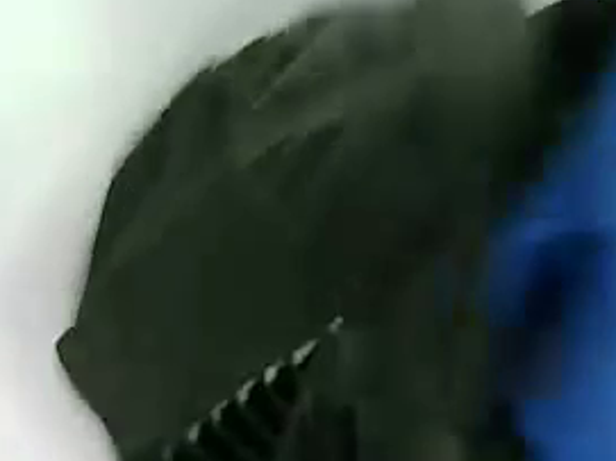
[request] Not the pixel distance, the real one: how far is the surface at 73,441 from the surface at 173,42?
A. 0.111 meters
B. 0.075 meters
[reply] A. 0.111 meters
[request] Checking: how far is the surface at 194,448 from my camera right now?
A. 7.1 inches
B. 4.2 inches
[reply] B. 4.2 inches
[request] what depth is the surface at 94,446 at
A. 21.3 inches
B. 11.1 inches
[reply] B. 11.1 inches
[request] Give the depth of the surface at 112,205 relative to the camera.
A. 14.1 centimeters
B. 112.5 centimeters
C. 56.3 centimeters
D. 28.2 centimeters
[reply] D. 28.2 centimeters
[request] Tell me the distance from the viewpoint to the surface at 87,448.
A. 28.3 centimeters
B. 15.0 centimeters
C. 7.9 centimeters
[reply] A. 28.3 centimeters
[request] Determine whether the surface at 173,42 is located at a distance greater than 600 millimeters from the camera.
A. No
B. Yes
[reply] A. No
